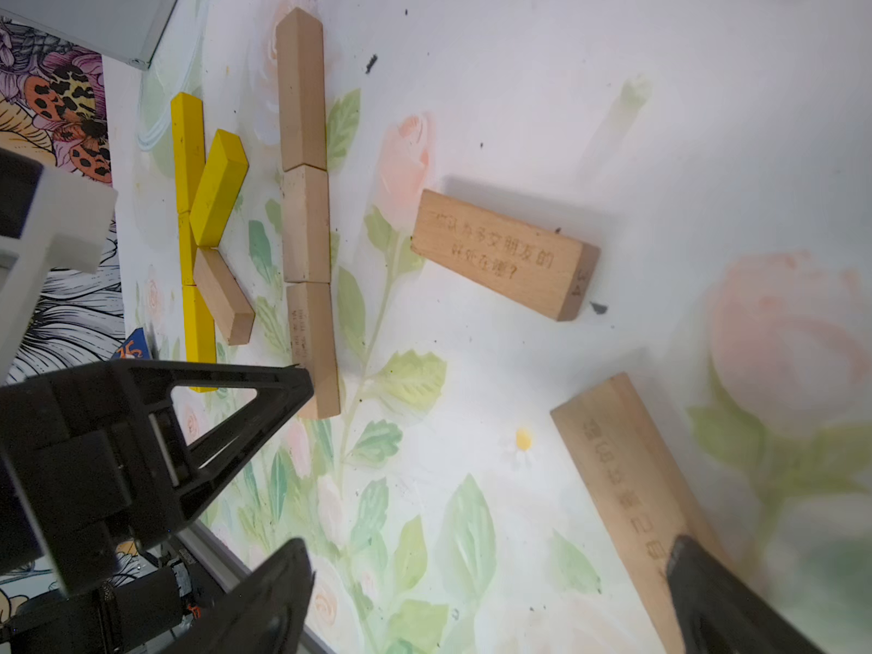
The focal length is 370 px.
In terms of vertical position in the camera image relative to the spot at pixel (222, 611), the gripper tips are further up.
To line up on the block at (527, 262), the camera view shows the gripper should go up.
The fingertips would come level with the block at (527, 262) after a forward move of 0.060 meters.
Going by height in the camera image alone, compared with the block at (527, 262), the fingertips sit lower.
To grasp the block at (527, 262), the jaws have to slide right.
